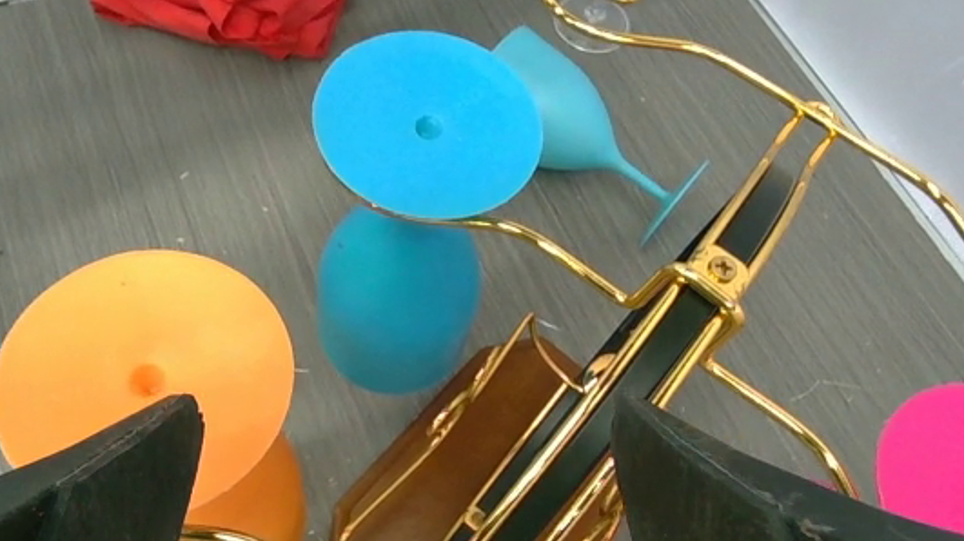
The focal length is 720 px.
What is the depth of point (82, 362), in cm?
18.4
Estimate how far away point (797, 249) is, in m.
0.549
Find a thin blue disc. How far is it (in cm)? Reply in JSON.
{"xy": [429, 133], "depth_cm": 23.7}
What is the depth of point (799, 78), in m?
0.620
